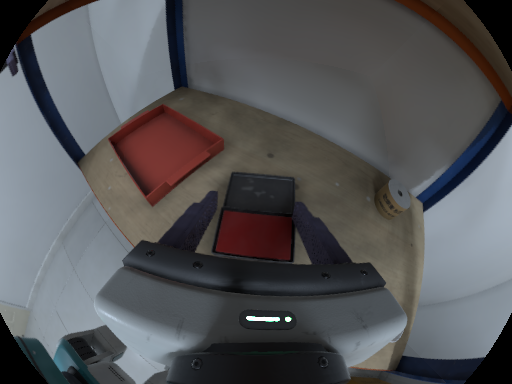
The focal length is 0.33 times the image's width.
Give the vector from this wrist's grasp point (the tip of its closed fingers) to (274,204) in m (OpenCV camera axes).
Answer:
(0.029, 0.003, 0.056)

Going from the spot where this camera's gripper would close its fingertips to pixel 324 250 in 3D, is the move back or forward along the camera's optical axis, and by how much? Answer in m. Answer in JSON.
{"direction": "back", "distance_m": 0.097}

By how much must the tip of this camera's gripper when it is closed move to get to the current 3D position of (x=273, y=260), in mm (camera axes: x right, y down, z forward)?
(23, 76, 8)

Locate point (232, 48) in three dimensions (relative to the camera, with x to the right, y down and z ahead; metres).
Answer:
(-0.062, -0.376, 0.332)

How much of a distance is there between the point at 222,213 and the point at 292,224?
105 millimetres

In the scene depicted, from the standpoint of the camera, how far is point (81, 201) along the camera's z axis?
3.390 feet

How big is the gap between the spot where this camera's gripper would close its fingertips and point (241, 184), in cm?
8.6

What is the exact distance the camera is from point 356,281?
6.4 centimetres

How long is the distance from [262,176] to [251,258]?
0.141 metres

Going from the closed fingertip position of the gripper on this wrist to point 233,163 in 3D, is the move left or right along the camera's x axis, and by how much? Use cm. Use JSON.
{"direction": "left", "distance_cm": 4.3}

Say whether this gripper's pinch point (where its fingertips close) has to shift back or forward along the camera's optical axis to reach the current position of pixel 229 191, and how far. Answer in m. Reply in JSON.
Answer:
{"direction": "forward", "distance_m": 0.069}

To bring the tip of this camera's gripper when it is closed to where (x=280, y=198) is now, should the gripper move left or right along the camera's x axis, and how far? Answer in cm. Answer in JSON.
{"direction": "right", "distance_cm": 3.9}

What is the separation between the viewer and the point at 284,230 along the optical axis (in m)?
0.229

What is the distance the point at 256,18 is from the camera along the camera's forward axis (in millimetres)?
243

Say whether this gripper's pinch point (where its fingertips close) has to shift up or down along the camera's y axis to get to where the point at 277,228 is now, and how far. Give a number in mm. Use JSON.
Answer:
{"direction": "down", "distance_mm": 34}

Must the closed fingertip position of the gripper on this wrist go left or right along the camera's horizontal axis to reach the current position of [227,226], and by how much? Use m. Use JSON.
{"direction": "left", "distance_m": 0.040}

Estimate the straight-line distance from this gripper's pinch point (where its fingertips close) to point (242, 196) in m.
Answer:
0.068

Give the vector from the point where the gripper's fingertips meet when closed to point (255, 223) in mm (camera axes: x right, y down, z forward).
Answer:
(-1, 28, 27)

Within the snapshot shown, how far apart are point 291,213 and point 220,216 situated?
10.2 cm

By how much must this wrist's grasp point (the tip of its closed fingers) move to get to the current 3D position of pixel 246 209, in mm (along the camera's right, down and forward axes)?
(-14, 9, 37)
